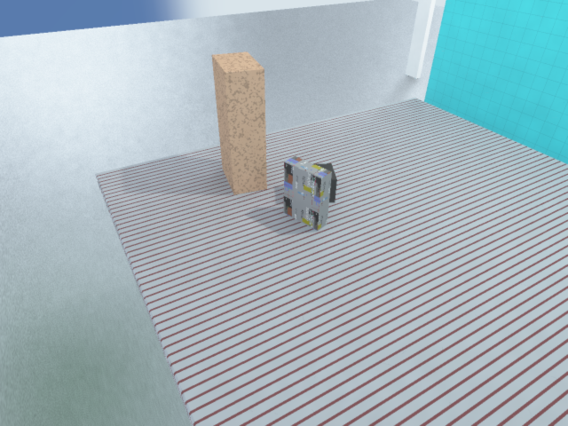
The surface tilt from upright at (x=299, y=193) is 0°.
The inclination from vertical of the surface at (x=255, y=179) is 0°.
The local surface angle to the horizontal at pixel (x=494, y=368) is 0°.
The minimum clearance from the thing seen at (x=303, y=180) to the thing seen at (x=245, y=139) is 6.5cm.
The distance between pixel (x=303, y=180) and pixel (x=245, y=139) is 11.8cm.
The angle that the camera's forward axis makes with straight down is 54°.
